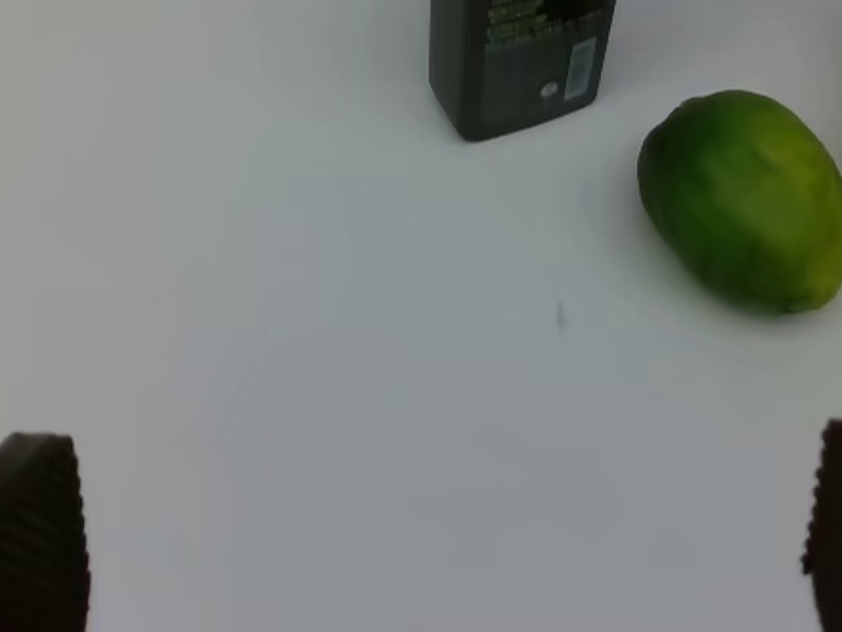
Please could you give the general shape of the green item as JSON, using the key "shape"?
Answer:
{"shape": "oval"}
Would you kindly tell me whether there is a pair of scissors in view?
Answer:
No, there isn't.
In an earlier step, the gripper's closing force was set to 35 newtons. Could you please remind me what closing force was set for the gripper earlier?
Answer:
The gripper's closing force was set to 35 newtons.
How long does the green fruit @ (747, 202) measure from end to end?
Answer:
around 0.072m
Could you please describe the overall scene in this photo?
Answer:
The photo looks down on a mostly empty, pale surface. A green, rounded item that looks like a fruit lies towards the upper right, and part of a dark box-like object with a printed label is at the top. Dark, ridged gripper fingers show at the lower left and right edges.
